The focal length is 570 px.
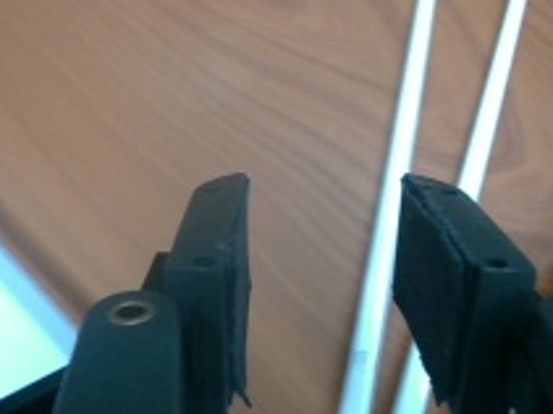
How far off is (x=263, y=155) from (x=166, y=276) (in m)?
0.108

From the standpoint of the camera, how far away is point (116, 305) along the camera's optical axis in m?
0.071

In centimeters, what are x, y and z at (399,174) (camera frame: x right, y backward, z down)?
(3.8, -17.8, -1.0)

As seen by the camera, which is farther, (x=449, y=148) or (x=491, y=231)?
(x=449, y=148)

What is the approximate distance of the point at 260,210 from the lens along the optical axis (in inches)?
6.74

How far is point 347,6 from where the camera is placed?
0.203 m

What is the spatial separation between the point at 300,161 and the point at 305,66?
0.036m

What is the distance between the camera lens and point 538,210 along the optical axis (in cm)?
17.5

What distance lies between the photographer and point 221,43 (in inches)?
7.68

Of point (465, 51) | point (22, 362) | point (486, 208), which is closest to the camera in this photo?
point (22, 362)

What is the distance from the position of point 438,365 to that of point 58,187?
13.0 cm

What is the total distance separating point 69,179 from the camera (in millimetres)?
173

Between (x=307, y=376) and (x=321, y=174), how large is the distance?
6.1 centimetres

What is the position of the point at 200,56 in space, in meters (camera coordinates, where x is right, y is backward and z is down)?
(-0.026, -0.192, -0.051)

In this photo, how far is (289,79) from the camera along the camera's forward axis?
0.190 m

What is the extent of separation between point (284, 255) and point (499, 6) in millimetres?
125

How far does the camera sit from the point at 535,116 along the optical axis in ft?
0.618

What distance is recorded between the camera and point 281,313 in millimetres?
159

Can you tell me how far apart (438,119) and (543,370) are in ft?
0.432

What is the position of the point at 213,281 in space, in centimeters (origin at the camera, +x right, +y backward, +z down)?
(-0.8, -7.4, 1.0)

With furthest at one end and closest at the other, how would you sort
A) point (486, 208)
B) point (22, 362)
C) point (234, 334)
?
point (486, 208)
point (22, 362)
point (234, 334)

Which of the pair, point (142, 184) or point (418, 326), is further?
point (142, 184)
